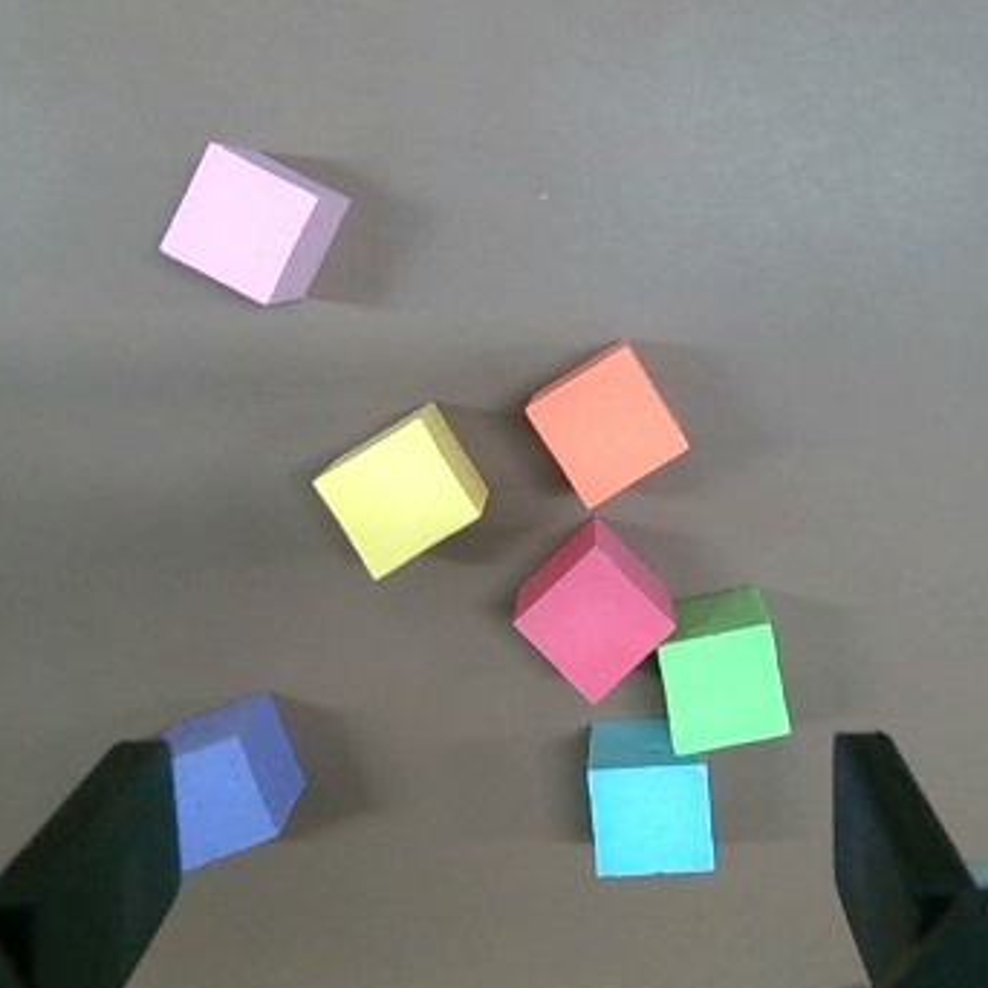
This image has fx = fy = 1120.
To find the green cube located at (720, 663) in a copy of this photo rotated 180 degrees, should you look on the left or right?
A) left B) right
A) left
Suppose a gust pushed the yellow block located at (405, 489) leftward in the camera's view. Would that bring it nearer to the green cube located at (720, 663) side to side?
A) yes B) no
B) no
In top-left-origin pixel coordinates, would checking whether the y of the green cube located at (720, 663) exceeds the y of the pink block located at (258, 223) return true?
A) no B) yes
B) yes
